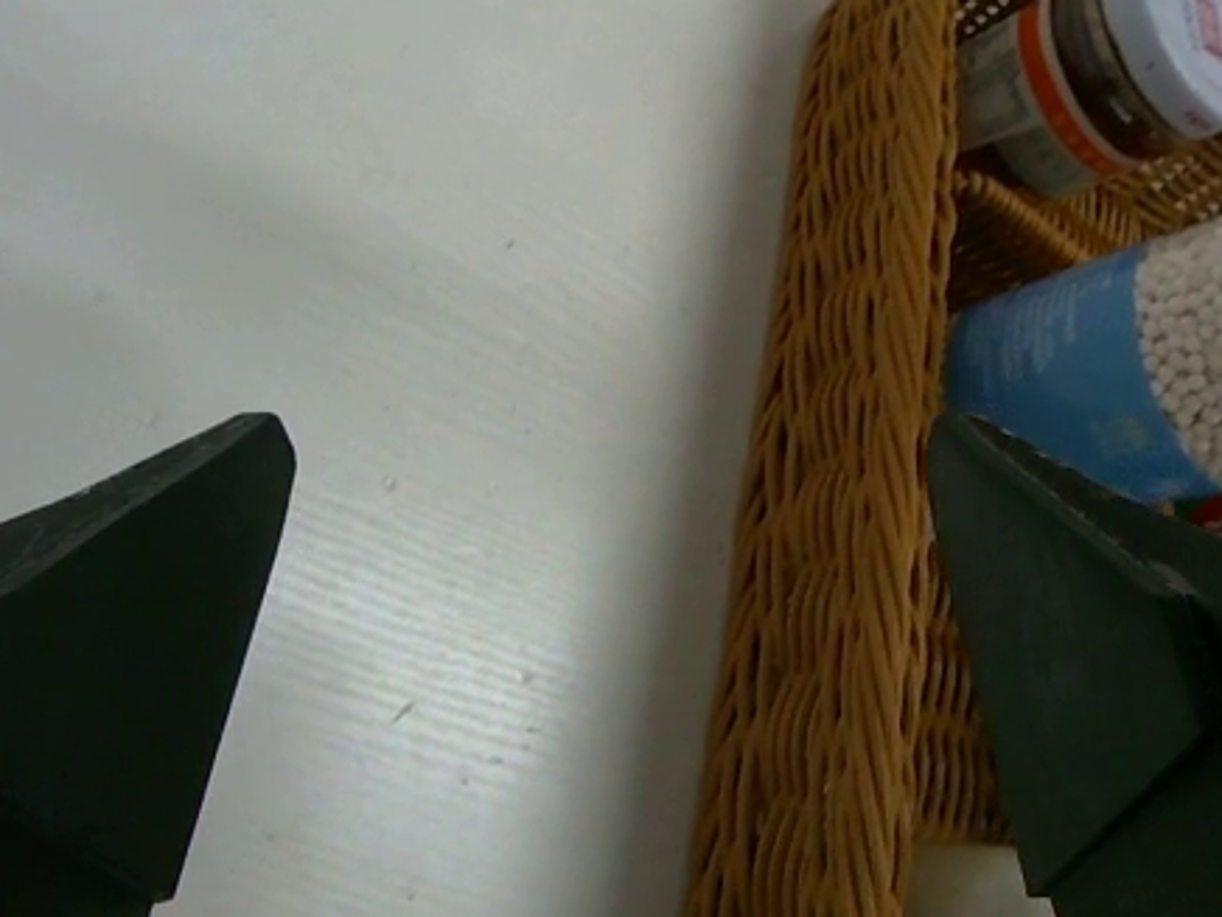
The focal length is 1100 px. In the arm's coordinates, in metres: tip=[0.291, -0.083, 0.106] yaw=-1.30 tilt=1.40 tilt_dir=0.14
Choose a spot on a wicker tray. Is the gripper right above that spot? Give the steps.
Wicker tray: at (847, 750)
Spot straight below the gripper: (329, 572)
Offset right in the picture ~ 0.088 m
Offset up in the picture ~ -0.032 m
Picture right, in the arm's axes = (cos(yaw), sin(yaw)) = (cos(-1.30), sin(-1.30)) = (0.267, -0.964)
Picture up, in the arm's axes = (-sin(yaw), cos(yaw)) = (0.964, 0.267)
Move = offset right * picture right + offset up * picture up = 0.088 * (0.267, -0.964) + (-0.032) * (0.964, 0.267) = (-0.007, -0.093) m
New position = tip + move = (0.291, -0.083) + (-0.007, -0.093) = (0.284, -0.176) m
Length of the move = sqrt((-0.007)**2 + (-0.093)**2) = 0.093 m
Lined up (within 0.02 m)? 0.093 >= 0.02, so no
